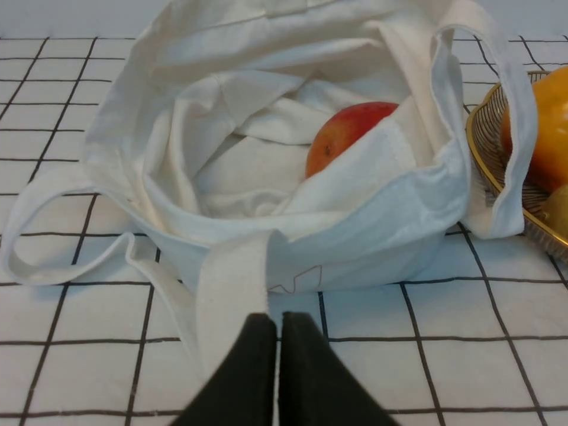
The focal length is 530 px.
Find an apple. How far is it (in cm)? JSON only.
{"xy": [340, 135], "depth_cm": 29.7}
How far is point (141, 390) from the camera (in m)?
0.25
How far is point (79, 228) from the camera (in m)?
0.32
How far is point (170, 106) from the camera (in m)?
0.34
